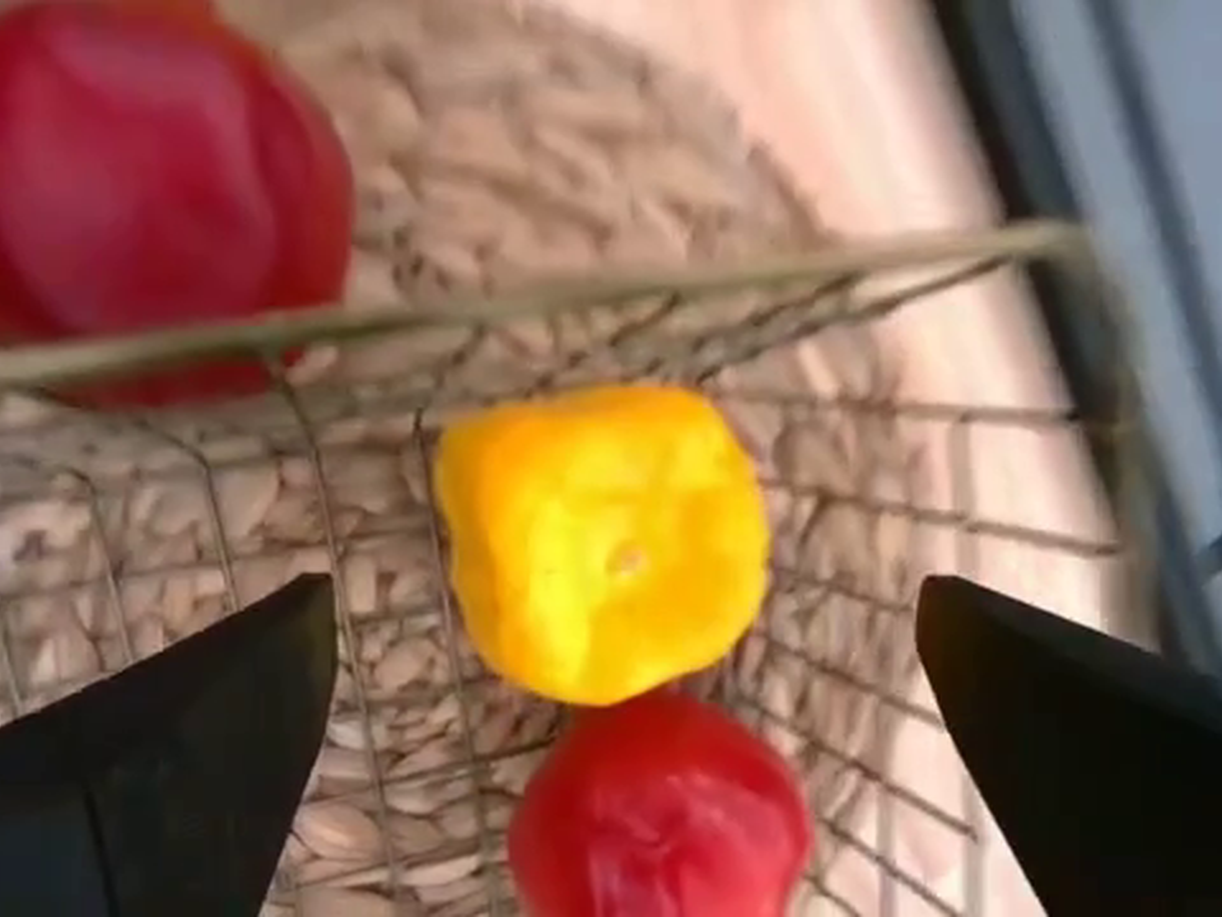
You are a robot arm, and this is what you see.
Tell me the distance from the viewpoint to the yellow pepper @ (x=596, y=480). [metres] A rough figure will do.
I'd say 0.18 metres.
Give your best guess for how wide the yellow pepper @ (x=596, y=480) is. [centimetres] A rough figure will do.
7 centimetres, roughly.
